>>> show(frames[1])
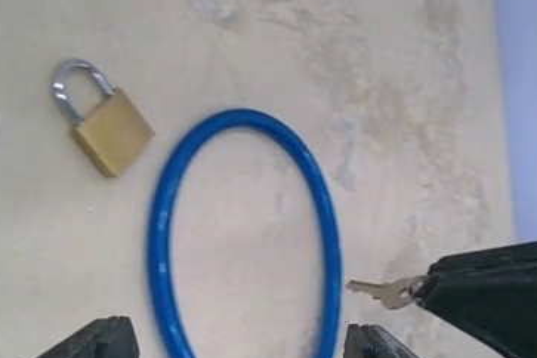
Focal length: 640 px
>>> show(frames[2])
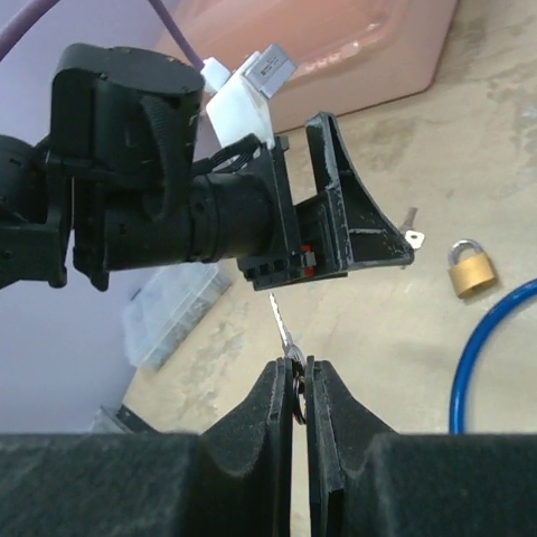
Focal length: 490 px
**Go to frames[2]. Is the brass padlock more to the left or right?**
right

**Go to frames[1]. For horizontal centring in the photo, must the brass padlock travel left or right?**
right

